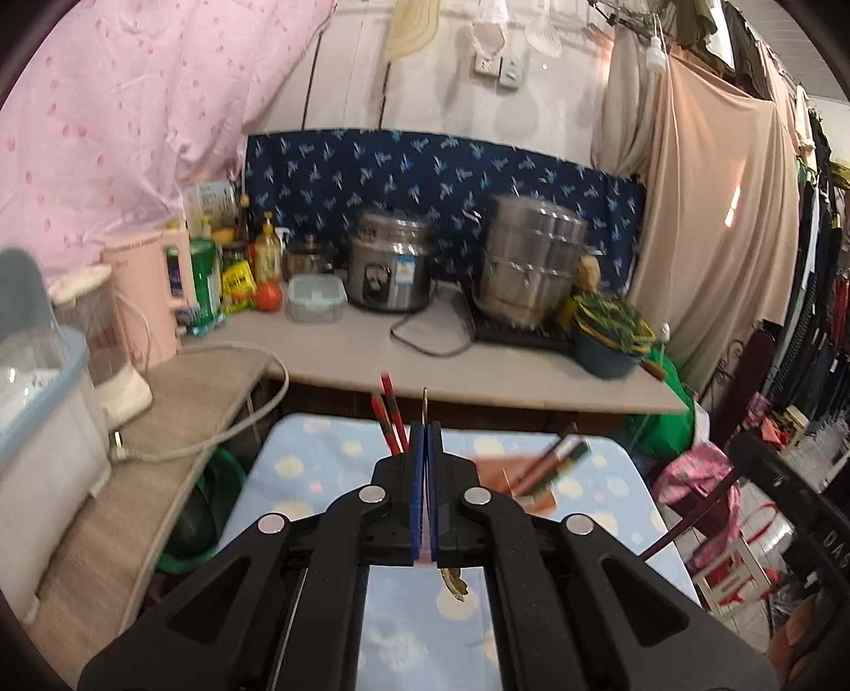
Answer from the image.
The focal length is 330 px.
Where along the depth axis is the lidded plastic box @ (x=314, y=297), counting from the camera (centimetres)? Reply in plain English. The depth of the lidded plastic box @ (x=314, y=297) is 74.7 centimetres.
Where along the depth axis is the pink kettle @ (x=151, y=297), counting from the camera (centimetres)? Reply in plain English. The depth of the pink kettle @ (x=151, y=297) is 42.7 centimetres.
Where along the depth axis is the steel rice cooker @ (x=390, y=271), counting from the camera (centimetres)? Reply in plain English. The depth of the steel rice cooker @ (x=390, y=271) is 80.1 centimetres.
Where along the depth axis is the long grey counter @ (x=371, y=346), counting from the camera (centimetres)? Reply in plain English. The depth of the long grey counter @ (x=371, y=346) is 72.3 centimetres.
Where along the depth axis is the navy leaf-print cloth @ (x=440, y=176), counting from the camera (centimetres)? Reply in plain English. The depth of the navy leaf-print cloth @ (x=440, y=176) is 94.2 centimetres.
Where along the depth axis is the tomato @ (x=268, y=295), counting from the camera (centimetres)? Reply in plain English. The depth of the tomato @ (x=268, y=295) is 76.5 centimetres.
